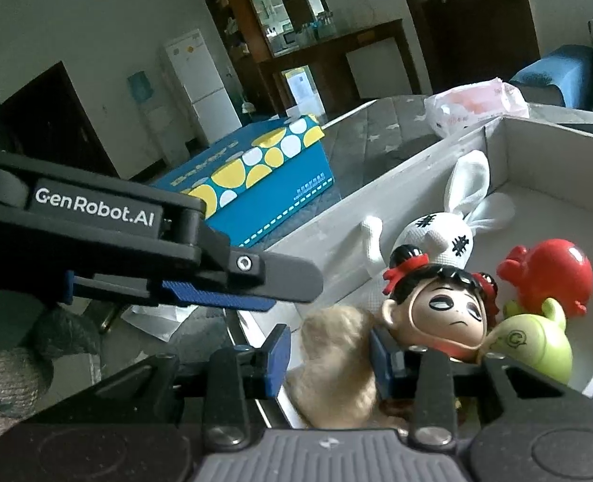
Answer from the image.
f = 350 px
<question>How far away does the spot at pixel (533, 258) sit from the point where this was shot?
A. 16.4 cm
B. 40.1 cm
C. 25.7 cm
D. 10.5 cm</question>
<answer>A</answer>
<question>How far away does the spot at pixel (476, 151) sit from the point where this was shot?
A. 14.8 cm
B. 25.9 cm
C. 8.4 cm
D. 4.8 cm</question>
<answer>B</answer>
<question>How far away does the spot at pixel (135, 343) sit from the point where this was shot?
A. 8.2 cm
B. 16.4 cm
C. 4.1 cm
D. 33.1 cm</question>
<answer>D</answer>
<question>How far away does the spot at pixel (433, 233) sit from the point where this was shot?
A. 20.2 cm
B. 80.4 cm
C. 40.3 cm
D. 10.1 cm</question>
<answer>A</answer>
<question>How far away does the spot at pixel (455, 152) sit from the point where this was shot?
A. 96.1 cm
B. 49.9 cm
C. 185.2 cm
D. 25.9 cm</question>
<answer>D</answer>
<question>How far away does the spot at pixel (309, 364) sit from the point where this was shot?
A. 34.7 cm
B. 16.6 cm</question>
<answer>B</answer>
